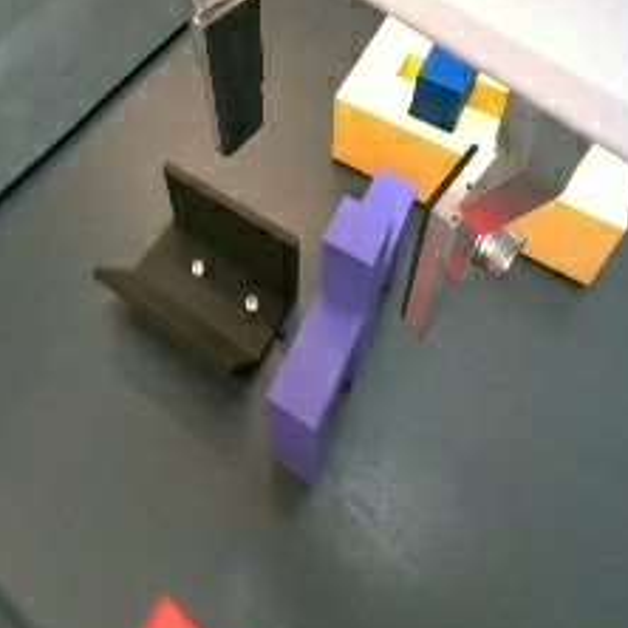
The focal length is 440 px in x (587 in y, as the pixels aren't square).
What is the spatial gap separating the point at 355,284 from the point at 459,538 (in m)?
0.14

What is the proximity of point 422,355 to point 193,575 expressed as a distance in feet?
0.62

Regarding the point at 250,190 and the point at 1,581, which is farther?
the point at 250,190

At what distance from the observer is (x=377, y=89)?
1.233 ft

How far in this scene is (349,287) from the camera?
0.25 meters

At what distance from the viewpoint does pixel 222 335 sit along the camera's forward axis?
319 mm

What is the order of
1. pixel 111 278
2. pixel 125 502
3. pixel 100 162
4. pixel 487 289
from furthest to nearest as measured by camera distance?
pixel 100 162
pixel 487 289
pixel 111 278
pixel 125 502

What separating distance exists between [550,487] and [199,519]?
0.22 meters

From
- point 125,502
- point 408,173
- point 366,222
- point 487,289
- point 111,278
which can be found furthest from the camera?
point 408,173

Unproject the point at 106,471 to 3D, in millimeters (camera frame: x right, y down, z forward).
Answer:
(-135, 77, 282)

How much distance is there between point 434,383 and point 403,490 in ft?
0.21

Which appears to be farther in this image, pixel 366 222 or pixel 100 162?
pixel 100 162

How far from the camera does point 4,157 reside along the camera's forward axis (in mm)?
378

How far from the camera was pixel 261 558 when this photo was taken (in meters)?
0.26

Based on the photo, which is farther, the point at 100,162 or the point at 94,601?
the point at 100,162

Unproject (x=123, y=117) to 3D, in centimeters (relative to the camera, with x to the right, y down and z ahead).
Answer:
(-19.2, -14.9, 43.3)

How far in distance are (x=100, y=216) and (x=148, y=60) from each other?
178mm

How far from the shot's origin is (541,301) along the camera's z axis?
1.158 feet

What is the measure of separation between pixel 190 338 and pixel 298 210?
0.479 ft

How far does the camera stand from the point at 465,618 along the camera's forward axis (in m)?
0.26

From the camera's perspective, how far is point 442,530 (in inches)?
10.85

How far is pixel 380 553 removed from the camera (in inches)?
10.57

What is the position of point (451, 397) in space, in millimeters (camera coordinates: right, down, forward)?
(96, 44, 315)
